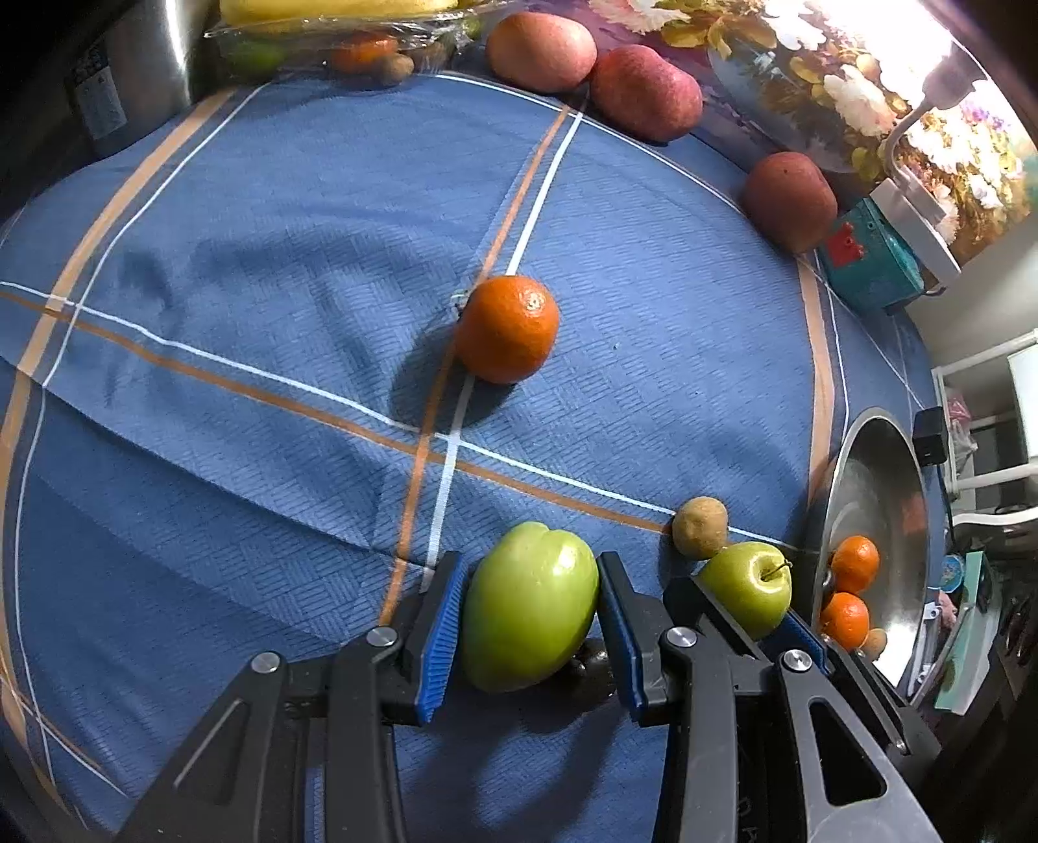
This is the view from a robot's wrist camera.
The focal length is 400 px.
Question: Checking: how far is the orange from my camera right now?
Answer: 11.3 cm

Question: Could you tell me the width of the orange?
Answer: 3.0 cm

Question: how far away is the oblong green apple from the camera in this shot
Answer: 9.6 cm

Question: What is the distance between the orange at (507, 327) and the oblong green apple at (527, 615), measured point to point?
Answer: 8.0 cm

